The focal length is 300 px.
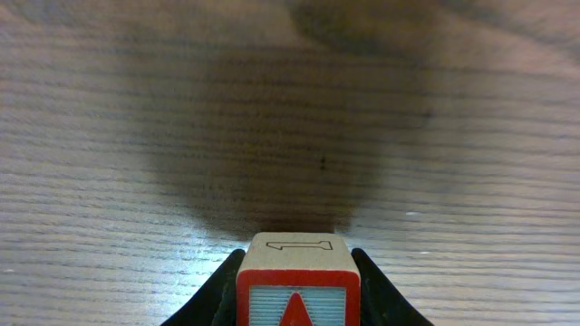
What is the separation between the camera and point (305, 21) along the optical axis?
0.291 feet

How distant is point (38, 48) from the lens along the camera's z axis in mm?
86

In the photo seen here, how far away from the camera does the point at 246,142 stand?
97mm

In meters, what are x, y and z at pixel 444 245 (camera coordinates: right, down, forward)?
(0.058, 0.031, 0.111)

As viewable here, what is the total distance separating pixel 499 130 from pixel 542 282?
6.9 centimetres

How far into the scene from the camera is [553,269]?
0.384 feet

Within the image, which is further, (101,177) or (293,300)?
(101,177)

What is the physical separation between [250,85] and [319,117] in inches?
0.95

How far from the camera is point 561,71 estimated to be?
97mm

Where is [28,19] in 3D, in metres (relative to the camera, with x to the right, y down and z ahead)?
(-0.076, -0.041, 0.084)

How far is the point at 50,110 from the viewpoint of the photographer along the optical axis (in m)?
0.09

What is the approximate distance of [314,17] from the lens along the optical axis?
3.48 inches

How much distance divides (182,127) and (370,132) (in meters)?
0.06

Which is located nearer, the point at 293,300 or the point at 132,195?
the point at 293,300

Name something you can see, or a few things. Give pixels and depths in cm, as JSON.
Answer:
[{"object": "wooden block", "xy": [297, 289], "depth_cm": 6.7}]

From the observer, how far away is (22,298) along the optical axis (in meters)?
0.11

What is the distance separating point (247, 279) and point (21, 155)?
0.281 ft
